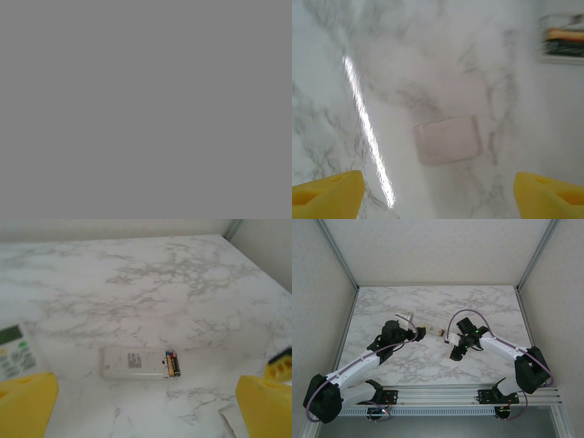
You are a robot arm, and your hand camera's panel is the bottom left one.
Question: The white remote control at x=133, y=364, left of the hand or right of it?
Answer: Left for the white remote control at x=133, y=364.

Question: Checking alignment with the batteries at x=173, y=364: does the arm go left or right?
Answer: Right for the batteries at x=173, y=364.

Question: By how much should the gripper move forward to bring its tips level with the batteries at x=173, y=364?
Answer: Roughly 16.5 cm ahead of the tips.

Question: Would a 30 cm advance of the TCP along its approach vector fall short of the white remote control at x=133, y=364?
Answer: nope

